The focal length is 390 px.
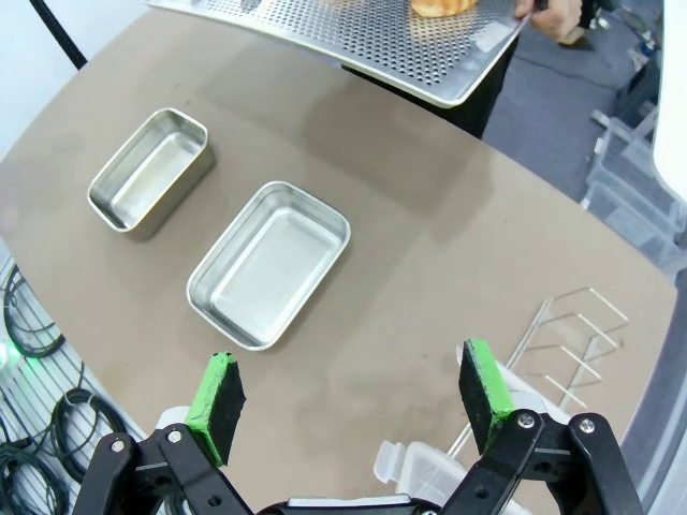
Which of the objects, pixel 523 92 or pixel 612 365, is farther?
pixel 523 92

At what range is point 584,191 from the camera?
1.483 meters

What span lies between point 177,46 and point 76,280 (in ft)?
1.573

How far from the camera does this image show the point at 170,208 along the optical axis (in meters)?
0.503

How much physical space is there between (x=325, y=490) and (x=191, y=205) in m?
0.411

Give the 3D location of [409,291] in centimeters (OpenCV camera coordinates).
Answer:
(7.9, 3.1, 46.6)

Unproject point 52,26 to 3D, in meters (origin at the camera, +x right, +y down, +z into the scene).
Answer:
(-0.731, -0.600, 0.636)

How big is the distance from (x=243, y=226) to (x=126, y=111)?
0.371 m

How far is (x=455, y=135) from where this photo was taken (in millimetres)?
532

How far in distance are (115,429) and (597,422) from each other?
2.279ft

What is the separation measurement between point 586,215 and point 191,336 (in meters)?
0.566

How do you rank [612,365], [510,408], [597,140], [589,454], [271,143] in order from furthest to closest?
[597,140]
[271,143]
[612,365]
[510,408]
[589,454]

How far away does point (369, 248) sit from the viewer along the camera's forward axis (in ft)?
1.590

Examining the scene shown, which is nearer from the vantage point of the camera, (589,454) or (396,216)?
(589,454)

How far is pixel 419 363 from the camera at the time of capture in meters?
0.439

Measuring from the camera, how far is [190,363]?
450 millimetres

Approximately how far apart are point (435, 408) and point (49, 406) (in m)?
0.691

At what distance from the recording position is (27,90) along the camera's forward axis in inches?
29.82

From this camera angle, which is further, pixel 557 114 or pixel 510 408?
pixel 557 114

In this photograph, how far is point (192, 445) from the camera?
0.085 meters

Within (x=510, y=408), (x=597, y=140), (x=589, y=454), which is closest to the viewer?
(x=589, y=454)

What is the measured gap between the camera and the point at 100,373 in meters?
0.448

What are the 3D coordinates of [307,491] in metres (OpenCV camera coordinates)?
(-0.042, 0.261, 0.398)
